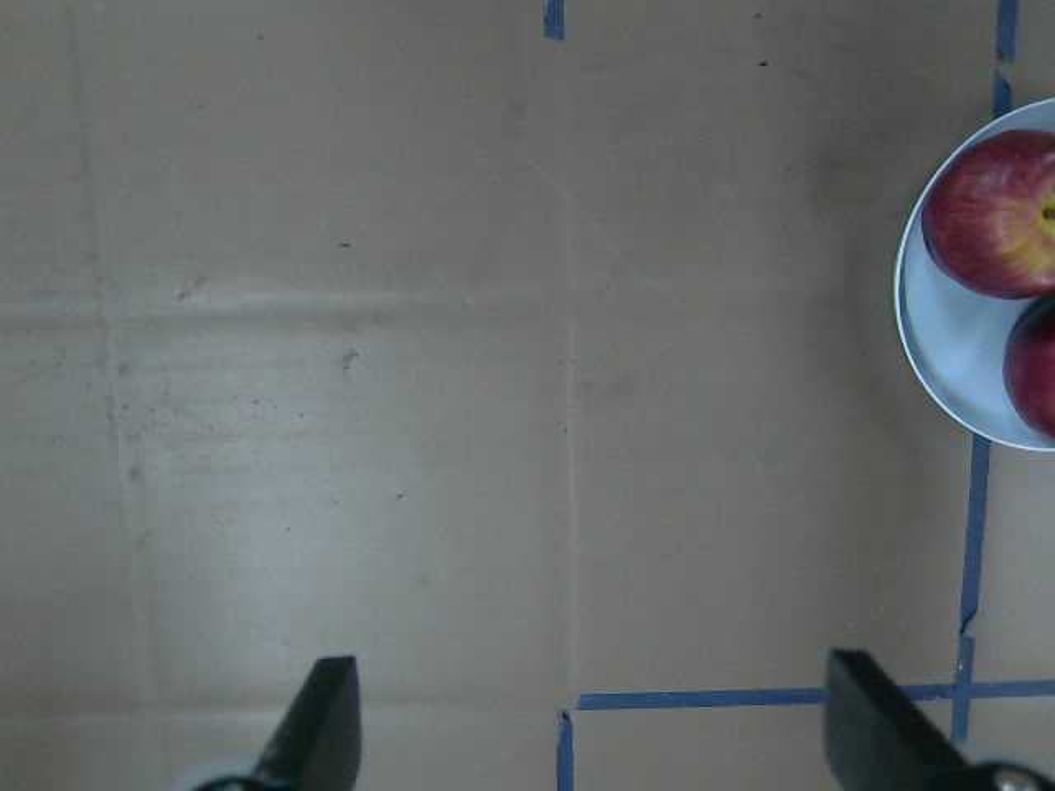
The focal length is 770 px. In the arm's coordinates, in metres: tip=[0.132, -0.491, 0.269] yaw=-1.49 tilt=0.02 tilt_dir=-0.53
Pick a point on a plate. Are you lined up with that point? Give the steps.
Plate: at (953, 328)
Where the gripper would land: (551, 459)
Error right in the picture ≈ 0.217 m
Error up in the picture ≈ 0.068 m
Picture right, in the arm's axes = (cos(yaw), sin(yaw)) = (cos(-1.49), sin(-1.49)) = (0.081, -0.997)
Picture up, in the arm's axes = (-sin(yaw), cos(yaw)) = (0.997, 0.081)
Move = error right × picture right + error up × picture up = 0.217 × (0.081, -0.997) + 0.068 × (0.997, 0.081) = (0.085, -0.211) m
Target = tip + move = (0.132, -0.491) + (0.085, -0.211) = (0.217, -0.702) m
Length of the move = √(0.085² + (-0.211)²) = 0.227 m
Lined up (within 0.02 m)? 0.227 ≥ 0.02, so no
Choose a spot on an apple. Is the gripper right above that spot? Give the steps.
Apple: at (991, 205)
Where the gripper would land: (551, 459)
Error right in the picture ≈ 0.196 m
Error up in the picture ≈ 0.123 m
Picture right, in the arm's axes = (cos(yaw), sin(yaw)) = (cos(-1.49), sin(-1.49)) = (0.081, -0.997)
Picture up, in the arm's axes = (-sin(yaw), cos(yaw)) = (0.997, 0.081)
Move = error right × picture right + error up × picture up = 0.196 × (0.081, -0.997) + 0.123 × (0.997, 0.081) = (0.139, -0.185) m
Target = tip + move = (0.132, -0.491) + (0.139, -0.185) = (0.271, -0.676) m
Length of the move = √(0.139² + (-0.185)²) = 0.231 m
Lined up (within 0.02 m)? 0.231 ≥ 0.02, so no
